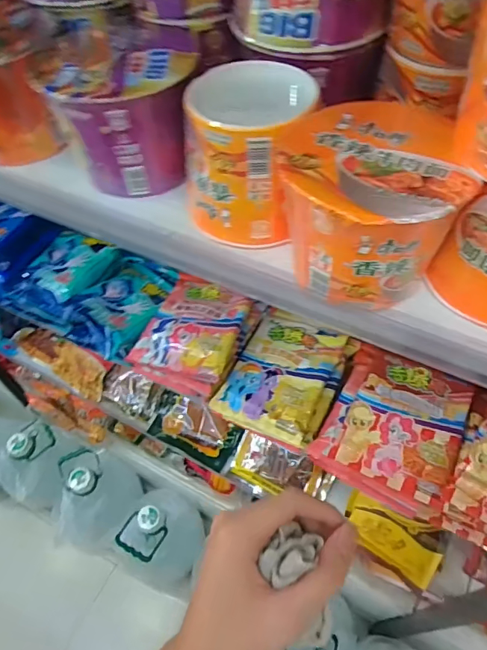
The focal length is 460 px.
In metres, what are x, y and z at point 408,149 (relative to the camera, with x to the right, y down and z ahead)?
(0.111, -0.118, 0.308)

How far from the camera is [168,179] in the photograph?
0.445m

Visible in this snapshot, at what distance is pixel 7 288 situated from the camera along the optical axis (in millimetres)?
663

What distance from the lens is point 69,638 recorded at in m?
1.548

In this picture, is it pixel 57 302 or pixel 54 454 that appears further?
pixel 54 454

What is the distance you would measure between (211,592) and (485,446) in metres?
0.316

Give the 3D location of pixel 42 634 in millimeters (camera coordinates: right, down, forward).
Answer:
(-687, 1061, 1564)

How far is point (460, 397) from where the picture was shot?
20.47 inches

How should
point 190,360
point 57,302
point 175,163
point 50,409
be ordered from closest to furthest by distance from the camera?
1. point 175,163
2. point 190,360
3. point 57,302
4. point 50,409

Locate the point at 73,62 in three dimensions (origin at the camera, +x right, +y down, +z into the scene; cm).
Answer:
(-14.3, -22.2, 38.5)

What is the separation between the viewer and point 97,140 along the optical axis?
38.9 cm

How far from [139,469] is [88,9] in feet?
3.715

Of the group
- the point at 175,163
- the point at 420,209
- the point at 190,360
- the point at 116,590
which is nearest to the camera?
the point at 420,209

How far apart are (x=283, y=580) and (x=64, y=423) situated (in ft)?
3.624

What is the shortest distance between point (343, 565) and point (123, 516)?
1181 mm

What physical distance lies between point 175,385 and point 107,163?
291 millimetres

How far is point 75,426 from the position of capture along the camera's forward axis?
4.160 feet

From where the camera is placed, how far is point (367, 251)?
29.2 cm

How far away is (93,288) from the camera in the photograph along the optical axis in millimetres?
654

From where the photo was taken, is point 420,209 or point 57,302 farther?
point 57,302

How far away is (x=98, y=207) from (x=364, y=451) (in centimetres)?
38.1

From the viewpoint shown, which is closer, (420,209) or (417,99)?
(420,209)

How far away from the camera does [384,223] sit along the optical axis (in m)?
0.265
